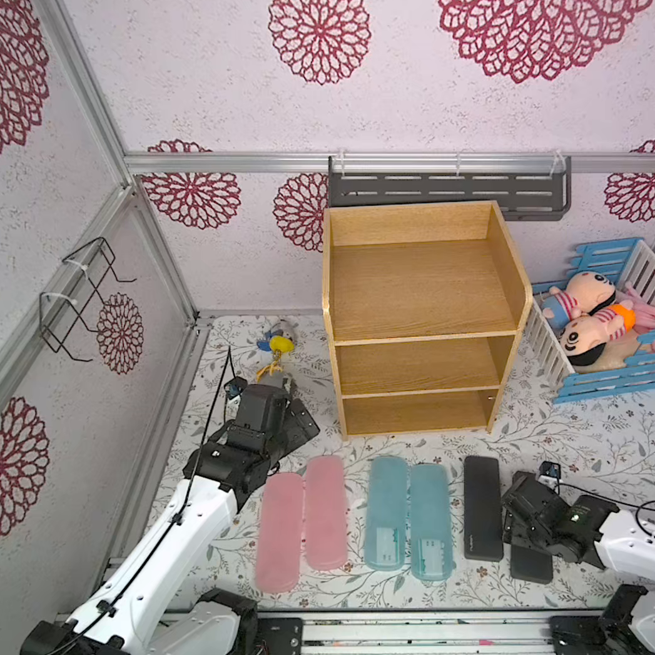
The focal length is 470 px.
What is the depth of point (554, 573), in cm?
82.3
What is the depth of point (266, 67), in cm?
83.2
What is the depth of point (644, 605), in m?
0.645
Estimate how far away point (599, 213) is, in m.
1.074
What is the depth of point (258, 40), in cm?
79.8
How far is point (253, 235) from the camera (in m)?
1.103
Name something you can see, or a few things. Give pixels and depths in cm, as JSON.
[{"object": "wooden three-tier shelf", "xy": [427, 308], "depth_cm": 80.5}, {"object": "blue white toy crib", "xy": [619, 319], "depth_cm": 99.7}, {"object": "pink plush toy", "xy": [648, 317], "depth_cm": 105.2}, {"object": "yellow blue toy figure", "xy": [274, 340], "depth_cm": 113.1}, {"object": "aluminium base rail", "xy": [487, 647], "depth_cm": 76.0}]
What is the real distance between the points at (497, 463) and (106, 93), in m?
1.027
